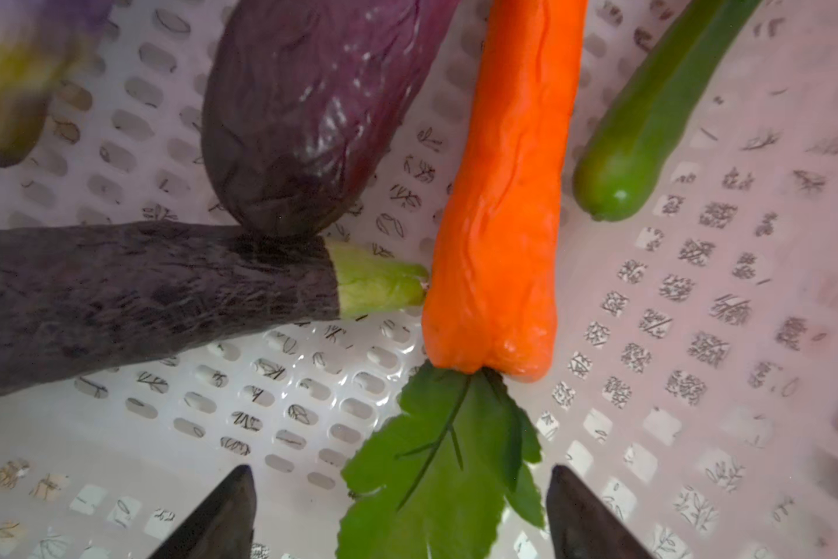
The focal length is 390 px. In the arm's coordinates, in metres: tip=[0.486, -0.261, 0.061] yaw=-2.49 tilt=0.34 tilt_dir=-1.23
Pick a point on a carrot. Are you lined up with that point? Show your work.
Carrot: pixel (492, 295)
Going straight down, the gripper lands at: (388, 401)
Offset right in the picture ≈ 0.023 m
Offset up in the picture ≈ 0.042 m
Picture right, in the arm's axes = (cos(yaw), sin(yaw)) = (cos(-2.49), sin(-2.49)) = (-0.795, -0.606)
Picture up, in the arm's axes = (-sin(yaw), cos(yaw)) = (0.606, -0.795)
Move = offset right * picture right + offset up * picture up = 0.023 * (-0.795, -0.606) + 0.042 * (0.606, -0.795) = (0.007, -0.047) m
New position = tip + move = (0.486, -0.261) + (0.007, -0.047) = (0.493, -0.308) m
Distance to move = sqrt(0.007^2 + (-0.047)^2) = 0.048 m
Lined up (within 0.02 m)? 0.048 >= 0.02, so no
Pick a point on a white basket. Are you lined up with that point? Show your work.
White basket: pixel (775, 299)
Going straight down, the gripper lands at: (388, 401)
Offset right in the picture ≈ 0.081 m
Offset up in the picture ≈ 0.043 m
Picture right, in the arm's axes = (cos(yaw), sin(yaw)) = (cos(-2.49), sin(-2.49)) = (-0.795, -0.606)
Picture up, in the arm's axes = (-sin(yaw), cos(yaw)) = (0.606, -0.795)
Move = offset right * picture right + offset up * picture up = 0.081 * (-0.795, -0.606) + 0.043 * (0.606, -0.795) = (-0.038, -0.083) m
New position = tip + move = (0.486, -0.261) + (-0.038, -0.083) = (0.448, -0.344) m
Distance to move = sqrt((-0.038)^2 + (-0.083)^2) = 0.091 m
Lined up (within 0.02 m)? 0.091 >= 0.02, so no
